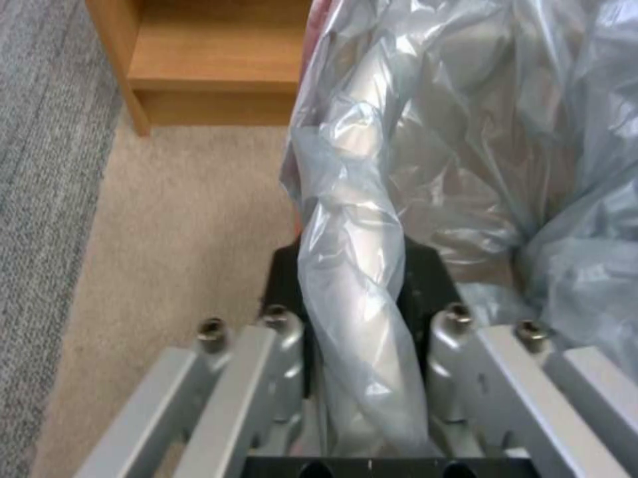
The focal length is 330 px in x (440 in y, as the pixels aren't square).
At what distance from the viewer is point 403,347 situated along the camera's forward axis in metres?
0.087

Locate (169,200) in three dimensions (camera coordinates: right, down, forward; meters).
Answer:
(-0.183, -0.037, 0.393)

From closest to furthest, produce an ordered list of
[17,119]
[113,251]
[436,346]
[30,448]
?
[436,346] < [30,448] < [113,251] < [17,119]

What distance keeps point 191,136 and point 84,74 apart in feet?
0.612

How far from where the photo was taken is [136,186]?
396mm

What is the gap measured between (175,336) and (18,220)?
0.220 m

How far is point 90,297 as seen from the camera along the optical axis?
0.339 m

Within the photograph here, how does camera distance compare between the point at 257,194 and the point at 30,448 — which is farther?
the point at 257,194

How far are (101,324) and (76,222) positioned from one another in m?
0.107

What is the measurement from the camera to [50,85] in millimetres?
446

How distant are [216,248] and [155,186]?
10.5 centimetres

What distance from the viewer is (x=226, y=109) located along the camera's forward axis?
0.425 meters

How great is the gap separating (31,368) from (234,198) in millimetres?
237

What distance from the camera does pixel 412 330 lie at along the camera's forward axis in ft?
0.307

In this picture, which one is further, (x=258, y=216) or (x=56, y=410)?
(x=258, y=216)

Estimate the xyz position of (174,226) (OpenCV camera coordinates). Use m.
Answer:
(-0.172, -0.013, 0.380)

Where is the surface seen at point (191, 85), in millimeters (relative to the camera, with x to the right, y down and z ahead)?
(-153, -139, 384)

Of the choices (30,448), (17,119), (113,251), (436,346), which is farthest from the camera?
(17,119)

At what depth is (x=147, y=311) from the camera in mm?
338

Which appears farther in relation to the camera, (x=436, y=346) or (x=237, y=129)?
(x=237, y=129)

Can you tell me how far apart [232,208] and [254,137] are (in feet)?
0.298

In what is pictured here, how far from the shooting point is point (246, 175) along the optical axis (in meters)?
0.417

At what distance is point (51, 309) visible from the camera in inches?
13.01
